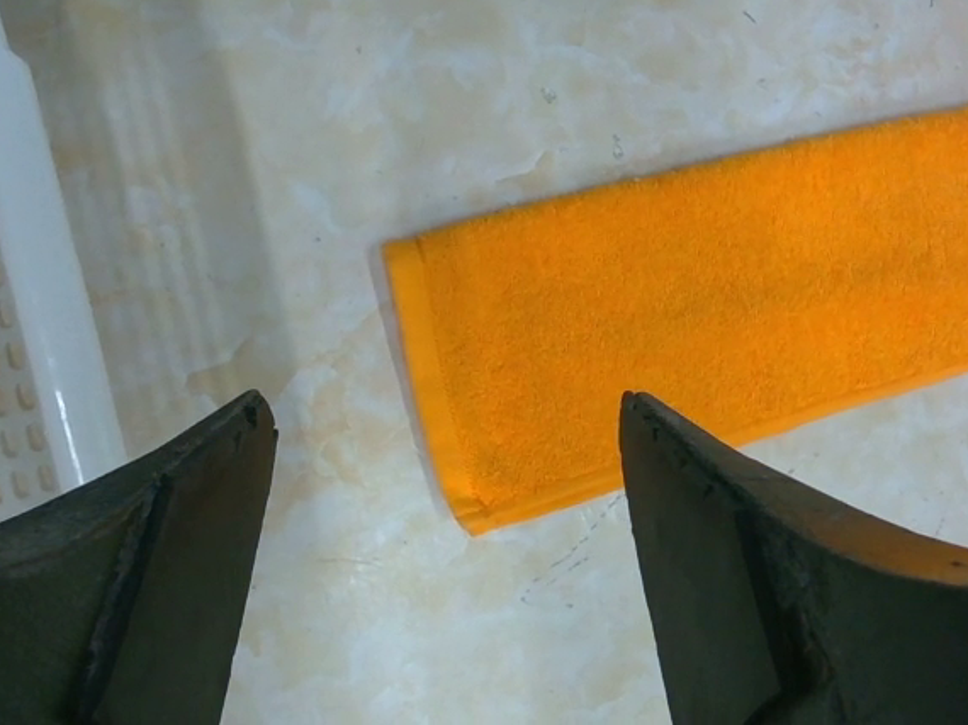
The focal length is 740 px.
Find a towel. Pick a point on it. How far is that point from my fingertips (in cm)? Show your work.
Where the fingertips would meet: pixel (445, 413), depth ≈ 14.9 cm
Towel: pixel (785, 282), depth ≈ 32.9 cm
Forward = object depth − fingertip depth = 32.9 − 14.9 = 18.0 cm
Right of the fingertips ≈ 15.3 cm
Down from the fingertips ≈ -3.5 cm
Straight-line distance = √(forward² + right² + down²) = √(18.0² + 15.3² + (-3.5)²) = 23.9 cm
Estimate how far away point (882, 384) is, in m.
0.341
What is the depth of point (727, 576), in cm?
9.3
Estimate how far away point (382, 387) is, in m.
0.303
